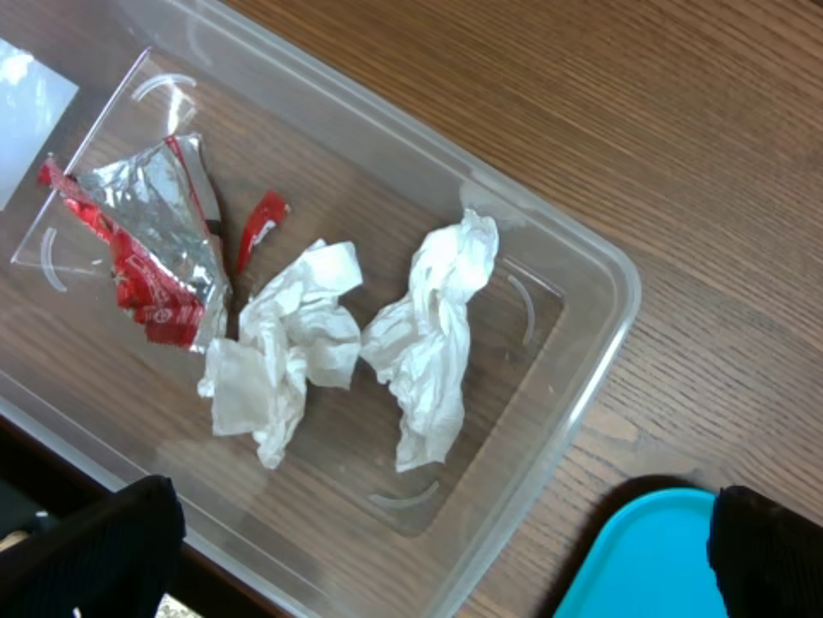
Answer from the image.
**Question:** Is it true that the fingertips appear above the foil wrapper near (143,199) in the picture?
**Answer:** No

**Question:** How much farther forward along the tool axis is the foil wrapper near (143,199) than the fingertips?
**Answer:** Around 23.4 cm

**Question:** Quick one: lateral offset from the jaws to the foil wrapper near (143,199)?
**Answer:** Left by 17.0 cm

